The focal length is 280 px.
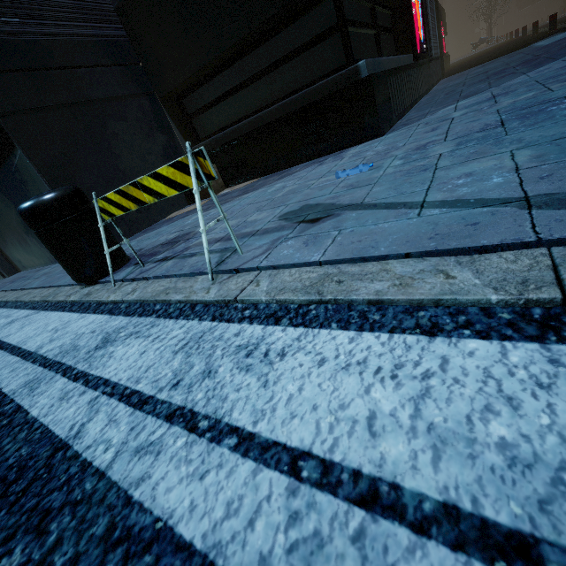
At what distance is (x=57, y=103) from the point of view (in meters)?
4.34

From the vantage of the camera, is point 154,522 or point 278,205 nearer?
point 154,522

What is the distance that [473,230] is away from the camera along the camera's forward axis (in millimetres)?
1146

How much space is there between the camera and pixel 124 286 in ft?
8.24

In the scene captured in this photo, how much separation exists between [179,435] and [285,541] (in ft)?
1.51

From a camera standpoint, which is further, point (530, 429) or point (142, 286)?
point (142, 286)

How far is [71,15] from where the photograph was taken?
4527mm

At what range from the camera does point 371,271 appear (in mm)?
1223

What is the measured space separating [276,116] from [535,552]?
5476 millimetres

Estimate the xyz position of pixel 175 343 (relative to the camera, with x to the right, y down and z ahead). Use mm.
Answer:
(-521, 294, 1372)

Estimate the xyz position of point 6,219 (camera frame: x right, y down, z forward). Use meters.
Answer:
(-5.74, -1.31, 5.88)

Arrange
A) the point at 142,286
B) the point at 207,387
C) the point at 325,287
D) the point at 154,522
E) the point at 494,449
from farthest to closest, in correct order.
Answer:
1. the point at 142,286
2. the point at 325,287
3. the point at 207,387
4. the point at 154,522
5. the point at 494,449

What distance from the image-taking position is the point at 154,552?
0.62 metres

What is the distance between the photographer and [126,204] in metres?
2.27

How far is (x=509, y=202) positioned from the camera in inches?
48.4

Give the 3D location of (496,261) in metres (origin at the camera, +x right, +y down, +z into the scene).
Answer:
(0.74, -0.08, 0.98)

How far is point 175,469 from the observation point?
78 centimetres

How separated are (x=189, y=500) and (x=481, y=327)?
3.01 feet

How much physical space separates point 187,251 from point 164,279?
46 centimetres

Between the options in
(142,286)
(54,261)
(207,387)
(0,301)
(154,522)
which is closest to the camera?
(154,522)

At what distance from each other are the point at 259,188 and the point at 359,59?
259cm

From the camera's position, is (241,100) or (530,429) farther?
(241,100)

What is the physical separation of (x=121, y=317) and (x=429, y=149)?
2912 mm
